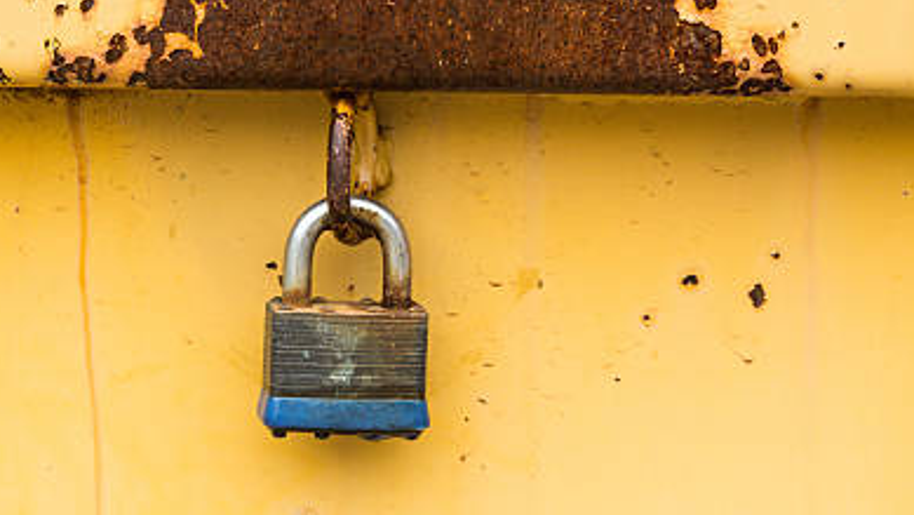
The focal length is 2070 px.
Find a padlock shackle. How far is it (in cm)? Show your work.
Location: (374, 224)
Edges: (287, 252), (410, 252)
Apparent span = 410 - 287 = 123 px
Real span ≈ 3.2 cm
Distance = focal length · real span / apparent span = 2070 · 3.2 / 123 = 53.9 cm
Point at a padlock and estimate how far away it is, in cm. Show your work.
Location: (346, 342)
Edges: (341, 433), (351, 198)
Apparent span = √((351 - 341)² + (433 - 198)²) = 235 px
Real span ≈ 6.1 cm
Distance = focal length · real span / apparent span = 2070 · 6.1 / 235 = 53.7 cm
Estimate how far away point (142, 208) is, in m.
0.55
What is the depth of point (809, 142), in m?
0.55
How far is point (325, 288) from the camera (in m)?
0.56
